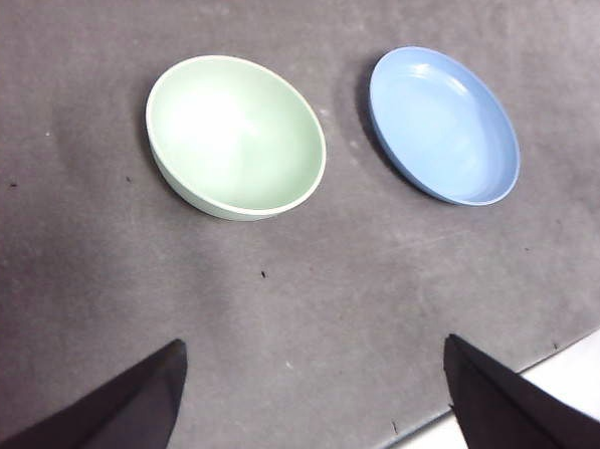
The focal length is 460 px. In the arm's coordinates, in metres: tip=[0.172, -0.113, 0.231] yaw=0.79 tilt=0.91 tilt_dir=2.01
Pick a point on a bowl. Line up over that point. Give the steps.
Bowl: pixel (234, 136)
Where the gripper would land: (187, 428)
Gap right in the image ≈ 0.008 m
Gap up in the image ≈ 0.230 m
Image right, in the arm's axes = (cos(yaw), sin(yaw)) = (cos(0.79), sin(0.79)) = (0.704, 0.710)
Image up, in the arm's axes = (-sin(yaw), cos(yaw)) = (-0.710, 0.704)
Move = gap right · image right + gap up · image up = 0.008 · (0.704, 0.710) + 0.230 · (-0.710, 0.704) = (-0.158, 0.168) m
New position = tip + move = (0.172, -0.113) + (-0.158, 0.168) = (0.014, 0.055) m
Length of the move = √((-0.158)² + 0.168²) = 0.231 m
Lined up already (within 0.02 m)? 0.231 ≥ 0.02, so no
